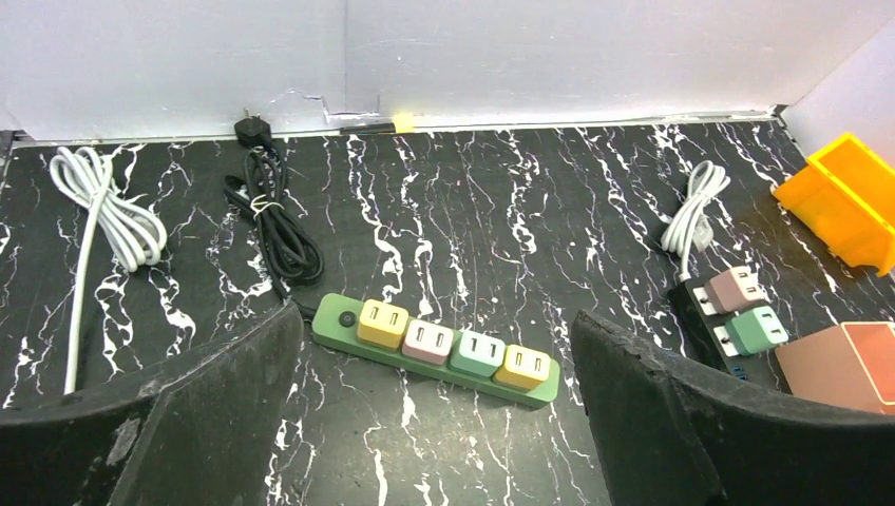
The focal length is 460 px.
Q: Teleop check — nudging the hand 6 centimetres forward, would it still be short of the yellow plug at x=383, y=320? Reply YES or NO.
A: YES
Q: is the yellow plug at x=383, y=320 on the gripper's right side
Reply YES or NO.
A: NO
